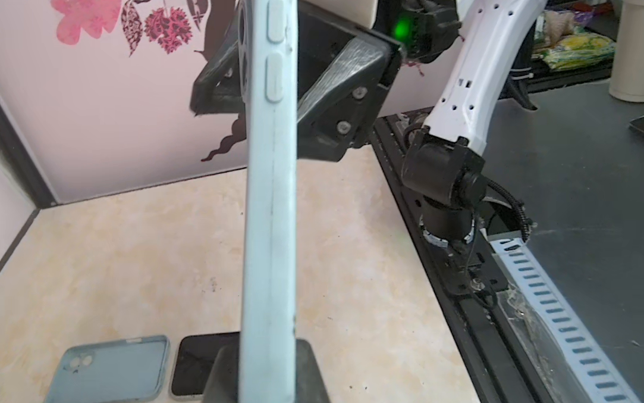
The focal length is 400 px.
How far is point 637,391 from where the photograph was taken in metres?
0.450

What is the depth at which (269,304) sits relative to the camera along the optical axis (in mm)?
81

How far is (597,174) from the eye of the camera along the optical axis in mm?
665

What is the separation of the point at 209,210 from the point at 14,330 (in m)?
0.344

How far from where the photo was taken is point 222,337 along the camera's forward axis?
52.4cm

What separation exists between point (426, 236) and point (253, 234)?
537 millimetres

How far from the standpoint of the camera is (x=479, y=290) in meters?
0.532

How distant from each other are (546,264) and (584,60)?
1.791 feet

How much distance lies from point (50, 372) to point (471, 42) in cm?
66.3

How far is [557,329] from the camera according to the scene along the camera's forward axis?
1.635 feet

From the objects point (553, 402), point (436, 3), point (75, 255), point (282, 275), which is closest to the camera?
point (282, 275)

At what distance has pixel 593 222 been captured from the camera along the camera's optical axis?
600 mm

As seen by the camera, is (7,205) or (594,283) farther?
(7,205)

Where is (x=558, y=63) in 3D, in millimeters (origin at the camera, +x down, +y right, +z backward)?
(-275, 481, -896)

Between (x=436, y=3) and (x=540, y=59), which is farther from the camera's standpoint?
(x=540, y=59)

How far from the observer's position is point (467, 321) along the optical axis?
52.0 cm

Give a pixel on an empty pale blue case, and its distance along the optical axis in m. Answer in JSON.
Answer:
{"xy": [107, 372], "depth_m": 0.505}

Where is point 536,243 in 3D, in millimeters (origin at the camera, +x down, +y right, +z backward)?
(45, 269, -585)
